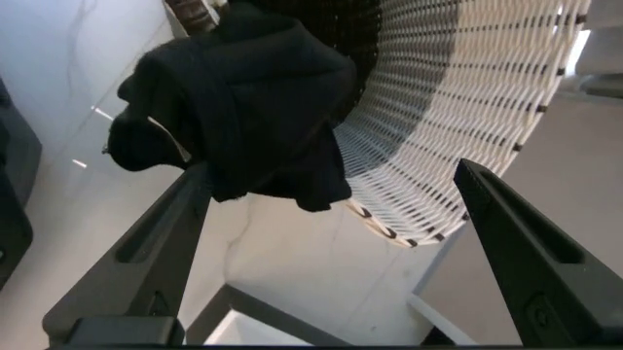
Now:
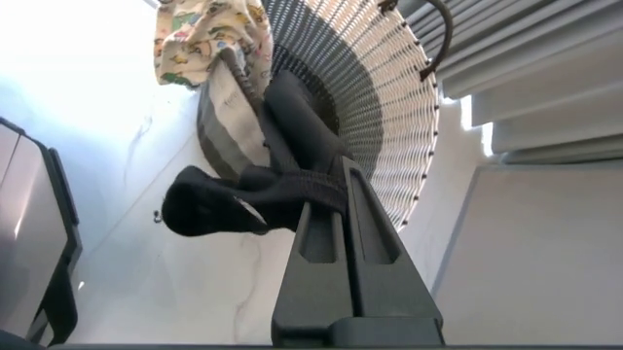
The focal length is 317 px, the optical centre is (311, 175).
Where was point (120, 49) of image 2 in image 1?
out of view
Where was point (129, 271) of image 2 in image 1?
[95, 201]
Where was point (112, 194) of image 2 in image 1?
[55, 104]
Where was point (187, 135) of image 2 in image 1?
[157, 21]
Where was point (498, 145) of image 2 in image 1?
[587, 63]
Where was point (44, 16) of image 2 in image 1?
out of view
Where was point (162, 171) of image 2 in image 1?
[124, 74]
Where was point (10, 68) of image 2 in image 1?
out of view
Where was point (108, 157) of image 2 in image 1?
[38, 48]
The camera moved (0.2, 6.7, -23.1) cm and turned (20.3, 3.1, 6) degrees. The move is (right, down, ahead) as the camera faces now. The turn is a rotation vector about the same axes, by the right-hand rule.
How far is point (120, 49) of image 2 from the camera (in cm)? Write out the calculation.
In image 1: out of view, so can't triangulate
Depth ~ 74.9 cm
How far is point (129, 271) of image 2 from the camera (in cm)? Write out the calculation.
In image 1: (95, 201)
Lens distortion: small
With the camera's turn undone = (95, 201) rotated by (-20.3, -3.1, -6) degrees = (52, 355)
Parallax in y = 355 - 271 = 84 px
Pixels from centre = 355 - 175 = 180 px
Depth = (focal length * move down - pixels from centre * move ahead) / parallax = (317 * 6.7 - 180 * (-23.1)) / 84 = (2123.9 - (-4158)) / 84 = 6281.9 / 84 = 74.8 cm
